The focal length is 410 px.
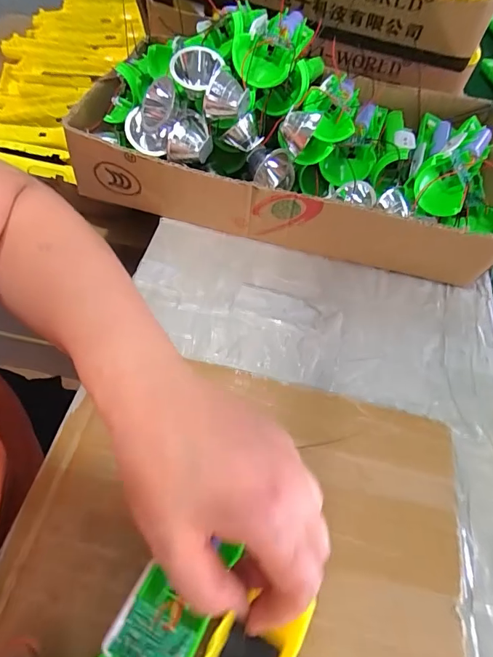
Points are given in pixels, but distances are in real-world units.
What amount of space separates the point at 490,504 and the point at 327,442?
0.125 metres

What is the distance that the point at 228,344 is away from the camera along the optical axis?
34.6cm

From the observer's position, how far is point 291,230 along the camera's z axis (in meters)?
0.390

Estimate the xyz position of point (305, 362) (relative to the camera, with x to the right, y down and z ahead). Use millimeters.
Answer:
(49, 28, 348)

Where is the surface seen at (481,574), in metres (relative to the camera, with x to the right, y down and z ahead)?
(0.152, 0.159, 0.276)

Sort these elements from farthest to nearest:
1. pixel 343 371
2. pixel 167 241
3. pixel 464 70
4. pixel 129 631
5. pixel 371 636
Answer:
pixel 464 70, pixel 167 241, pixel 343 371, pixel 371 636, pixel 129 631

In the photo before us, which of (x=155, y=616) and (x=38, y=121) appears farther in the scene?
(x=38, y=121)

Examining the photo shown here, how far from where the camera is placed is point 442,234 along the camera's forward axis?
0.345m

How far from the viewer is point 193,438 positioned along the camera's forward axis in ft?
0.592

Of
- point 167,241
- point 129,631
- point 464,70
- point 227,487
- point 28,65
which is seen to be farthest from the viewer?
point 28,65

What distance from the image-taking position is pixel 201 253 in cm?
39.8

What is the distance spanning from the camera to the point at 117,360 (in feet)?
0.707

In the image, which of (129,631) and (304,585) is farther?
(129,631)

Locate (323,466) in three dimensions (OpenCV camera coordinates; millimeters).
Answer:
(52, 94, 286)

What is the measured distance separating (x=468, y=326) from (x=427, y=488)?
16.3 cm

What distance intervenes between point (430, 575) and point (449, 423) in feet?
0.365

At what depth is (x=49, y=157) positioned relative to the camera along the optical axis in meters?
0.462

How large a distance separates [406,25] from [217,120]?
261 millimetres

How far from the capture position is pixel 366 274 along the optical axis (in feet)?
1.328

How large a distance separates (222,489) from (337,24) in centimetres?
51.1

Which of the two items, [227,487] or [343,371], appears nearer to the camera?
[227,487]

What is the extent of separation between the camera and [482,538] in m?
0.287

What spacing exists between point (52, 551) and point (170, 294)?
21.0cm
